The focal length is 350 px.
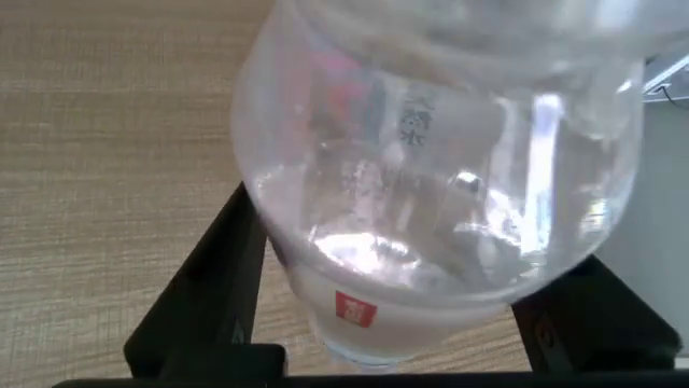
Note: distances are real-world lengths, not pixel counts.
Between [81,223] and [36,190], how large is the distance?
3.2 centimetres

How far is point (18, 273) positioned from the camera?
0.17 meters

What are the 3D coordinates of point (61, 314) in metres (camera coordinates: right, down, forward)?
(-0.137, 0.060, 0.169)

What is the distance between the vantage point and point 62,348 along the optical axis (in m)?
0.16

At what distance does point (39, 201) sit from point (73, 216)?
20 mm

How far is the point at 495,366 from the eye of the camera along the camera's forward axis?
21.1cm

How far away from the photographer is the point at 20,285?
0.560 ft

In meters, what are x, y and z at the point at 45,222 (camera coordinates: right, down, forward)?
(-0.158, 0.017, 0.185)

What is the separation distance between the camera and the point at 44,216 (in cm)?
18.6

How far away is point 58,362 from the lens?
0.533 feet

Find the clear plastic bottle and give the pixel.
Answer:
(432, 184)

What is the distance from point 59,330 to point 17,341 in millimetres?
16

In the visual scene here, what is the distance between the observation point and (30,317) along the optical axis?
0.17 meters

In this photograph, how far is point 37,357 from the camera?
16.1cm
